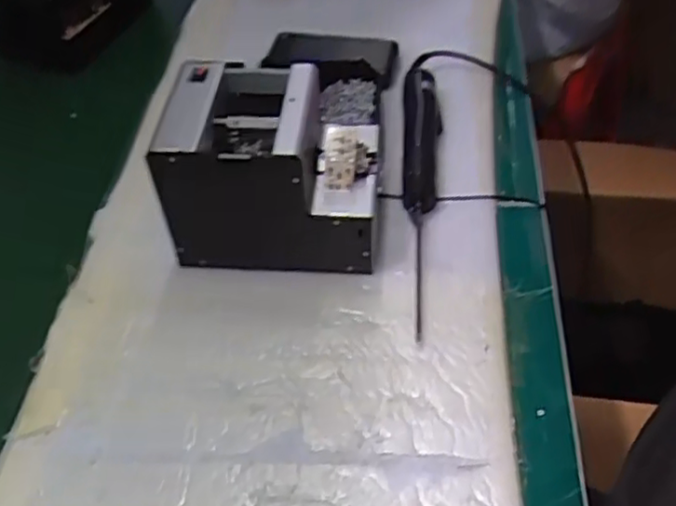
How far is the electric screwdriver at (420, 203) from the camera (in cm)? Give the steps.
Opposite edges: (423, 69), (418, 342)
Actual size across the line of sight ≈ 27.0 cm
Size in pixels = √((423 - 418)² + (342 - 69)²) = 273 px
Focal length ≈ 680 px
Distance from the camera = focal length · actual size / size in pixels = 680 · 27.0 / 273 = 67.3 cm
